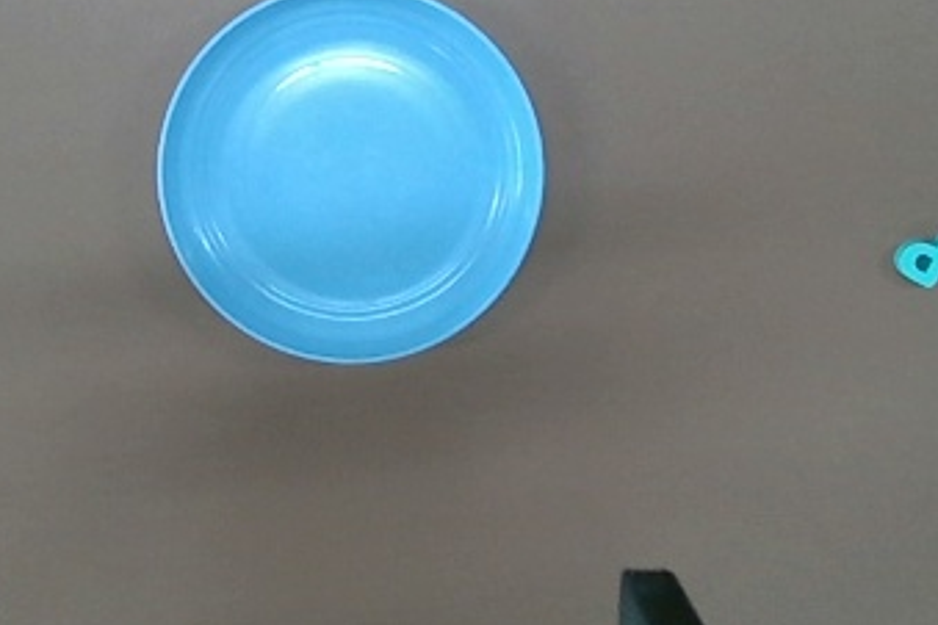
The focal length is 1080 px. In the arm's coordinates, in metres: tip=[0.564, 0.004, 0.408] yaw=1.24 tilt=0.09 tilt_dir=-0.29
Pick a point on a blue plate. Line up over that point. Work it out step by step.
Blue plate: at (350, 161)
Spot straight below the gripper: (351, 169)
Gap right in the picture ~ 0.000 m
Gap up in the picture ~ 0.004 m
Picture right, in the arm's axes = (cos(yaw), sin(yaw)) = (cos(1.24), sin(1.24)) = (0.325, 0.946)
Picture up, in the arm's axes = (-sin(yaw), cos(yaw)) = (-0.946, 0.325)
Move = gap right * picture right + gap up * picture up = 0.000 * (0.325, 0.946) + 0.004 * (-0.946, 0.325) = (-0.004, 0.001) m
Target = tip + move = (0.564, 0.004) + (-0.004, 0.001) = (0.560, 0.005) m
Distance to move = sqrt((-0.004)**2 + 0.001**2) = 0.004 m
Lined up before moving (within 0.02 m)? 0.004 < 0.02, so yes
